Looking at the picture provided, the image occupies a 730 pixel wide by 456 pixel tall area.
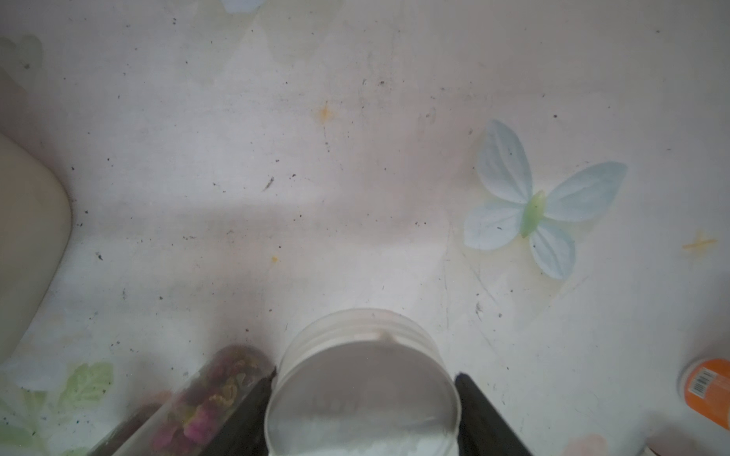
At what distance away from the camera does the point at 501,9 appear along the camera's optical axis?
0.185 metres

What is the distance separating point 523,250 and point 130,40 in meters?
0.308

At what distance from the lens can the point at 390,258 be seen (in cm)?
19.3

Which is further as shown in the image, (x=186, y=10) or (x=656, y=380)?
(x=656, y=380)

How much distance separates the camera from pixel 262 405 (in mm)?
78

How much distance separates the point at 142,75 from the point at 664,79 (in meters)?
0.361

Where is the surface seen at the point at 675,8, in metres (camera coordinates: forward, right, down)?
(0.187, 0.209, -0.138)

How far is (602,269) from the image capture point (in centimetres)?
19.8

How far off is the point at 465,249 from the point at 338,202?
0.099 metres

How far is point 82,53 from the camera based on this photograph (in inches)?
7.13

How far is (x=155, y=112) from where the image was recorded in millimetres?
184

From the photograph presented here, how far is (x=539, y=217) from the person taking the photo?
0.195m

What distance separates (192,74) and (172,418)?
200mm

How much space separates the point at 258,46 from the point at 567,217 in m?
0.246

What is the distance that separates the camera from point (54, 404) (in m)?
0.197

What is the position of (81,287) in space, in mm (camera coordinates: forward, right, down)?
(191, -212, 42)

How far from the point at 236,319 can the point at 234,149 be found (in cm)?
11.6

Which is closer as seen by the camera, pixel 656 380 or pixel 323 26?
pixel 323 26

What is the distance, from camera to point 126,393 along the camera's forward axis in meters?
0.197

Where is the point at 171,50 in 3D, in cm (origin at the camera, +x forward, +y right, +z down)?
(18.2, -13.2, -11.3)
